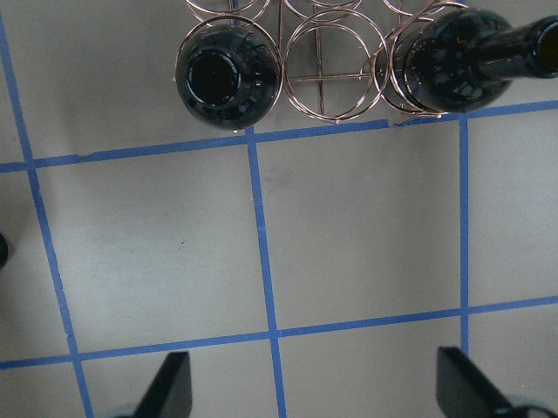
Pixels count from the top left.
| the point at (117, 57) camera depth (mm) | 421 |
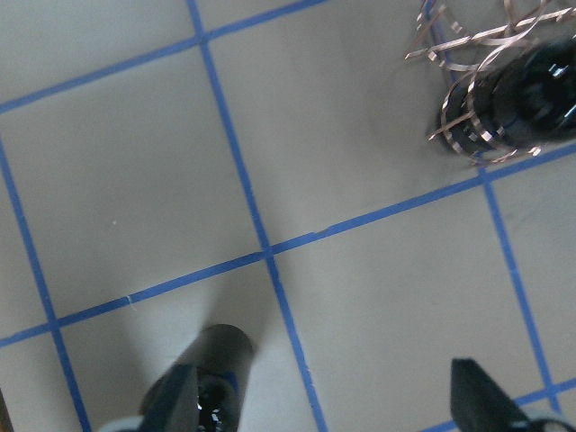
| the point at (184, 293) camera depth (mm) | 447 |
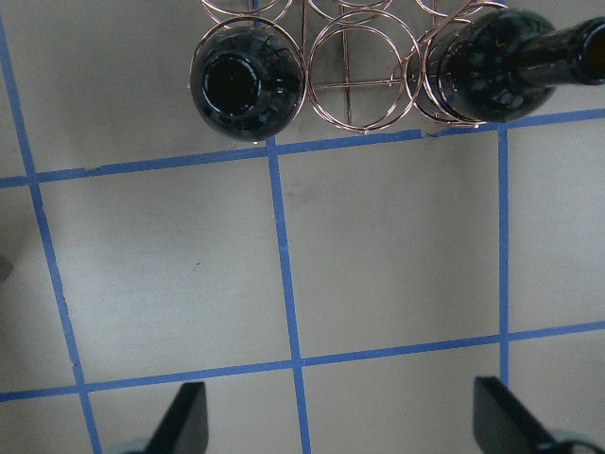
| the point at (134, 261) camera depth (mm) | 463 |
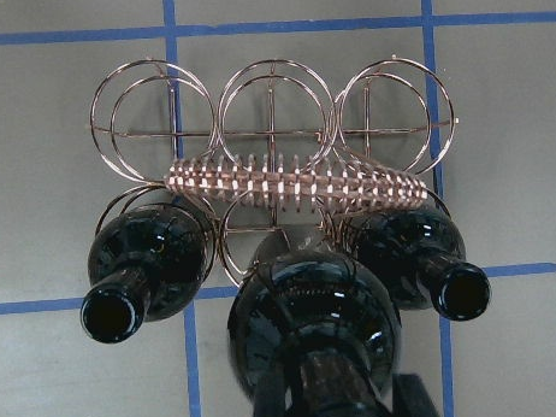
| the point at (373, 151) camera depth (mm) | 513 |
